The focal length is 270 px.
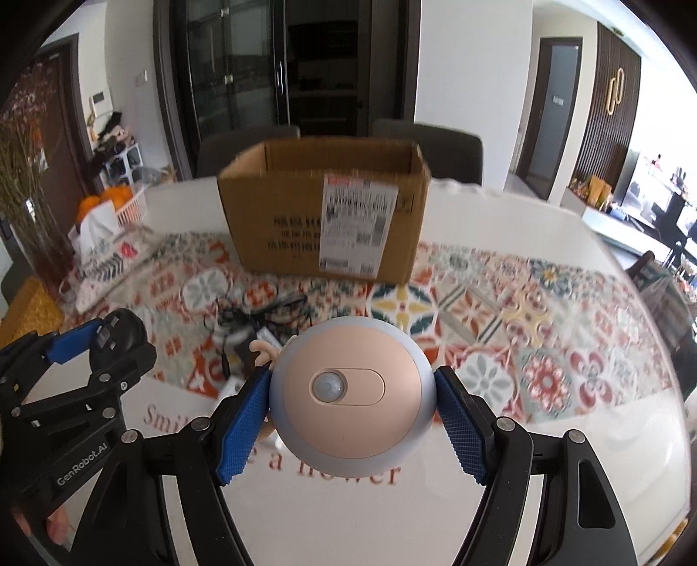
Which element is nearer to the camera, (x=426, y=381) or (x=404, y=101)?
(x=426, y=381)

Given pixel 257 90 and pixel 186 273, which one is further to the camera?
pixel 257 90

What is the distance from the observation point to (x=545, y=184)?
264.8 cm

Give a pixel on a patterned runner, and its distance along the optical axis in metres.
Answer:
(514, 331), 0.306 metres

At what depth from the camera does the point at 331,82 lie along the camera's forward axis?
2.496 metres

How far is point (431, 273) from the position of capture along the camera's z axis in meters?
0.378

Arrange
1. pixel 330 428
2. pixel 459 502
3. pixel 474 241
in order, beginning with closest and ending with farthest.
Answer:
pixel 330 428, pixel 459 502, pixel 474 241

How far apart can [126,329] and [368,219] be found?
0.789ft

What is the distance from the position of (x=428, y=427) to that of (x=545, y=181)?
4100 millimetres

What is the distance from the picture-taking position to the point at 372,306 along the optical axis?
334 millimetres

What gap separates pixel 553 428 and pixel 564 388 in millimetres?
60

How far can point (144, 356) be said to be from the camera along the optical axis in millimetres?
126

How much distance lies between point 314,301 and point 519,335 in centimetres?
27.3

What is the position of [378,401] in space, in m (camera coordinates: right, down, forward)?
(0.010, 0.037, 0.093)

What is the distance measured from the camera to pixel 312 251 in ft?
1.032

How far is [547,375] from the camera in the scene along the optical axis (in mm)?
259

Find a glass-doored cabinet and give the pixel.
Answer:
(244,65)

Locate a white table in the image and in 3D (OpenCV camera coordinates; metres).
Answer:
(421, 519), at (0.060, 0.191, 0.170)

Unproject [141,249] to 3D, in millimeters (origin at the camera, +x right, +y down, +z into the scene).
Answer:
(-396, -94, 383)

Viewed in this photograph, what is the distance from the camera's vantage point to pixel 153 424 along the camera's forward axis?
214mm
